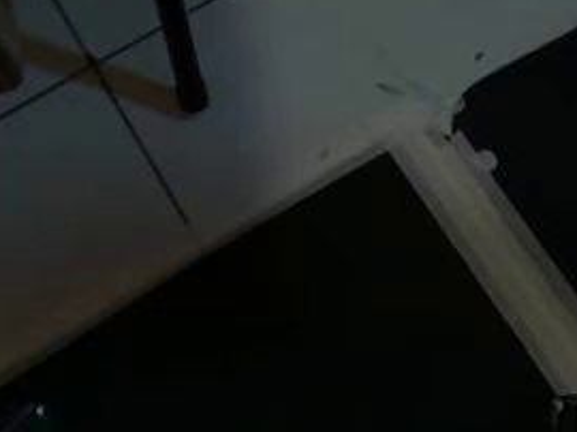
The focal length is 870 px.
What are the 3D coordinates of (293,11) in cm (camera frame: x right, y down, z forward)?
(0.4, -17.8, 78.2)

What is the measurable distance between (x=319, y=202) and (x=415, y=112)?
4.52 inches

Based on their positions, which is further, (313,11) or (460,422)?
(313,11)

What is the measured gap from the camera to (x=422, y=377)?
70.2 cm

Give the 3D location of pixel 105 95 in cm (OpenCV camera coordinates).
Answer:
(-16.0, -10.4, 75.8)

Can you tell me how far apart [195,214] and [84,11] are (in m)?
0.21

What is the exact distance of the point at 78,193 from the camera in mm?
735

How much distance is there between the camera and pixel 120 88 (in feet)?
2.49

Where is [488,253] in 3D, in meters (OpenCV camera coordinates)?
(0.167, 0.033, 0.728)

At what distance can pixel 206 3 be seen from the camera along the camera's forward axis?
0.79m

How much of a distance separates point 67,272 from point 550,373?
409mm

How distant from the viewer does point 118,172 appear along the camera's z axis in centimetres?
74.1

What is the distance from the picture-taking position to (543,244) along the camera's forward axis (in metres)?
0.73

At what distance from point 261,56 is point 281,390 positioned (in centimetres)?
29.2

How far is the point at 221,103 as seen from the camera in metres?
0.76

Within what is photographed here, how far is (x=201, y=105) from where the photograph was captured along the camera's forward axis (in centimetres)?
75.5

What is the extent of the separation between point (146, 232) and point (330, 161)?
168mm

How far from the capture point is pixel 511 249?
729 mm

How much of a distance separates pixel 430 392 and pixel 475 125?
23.3cm
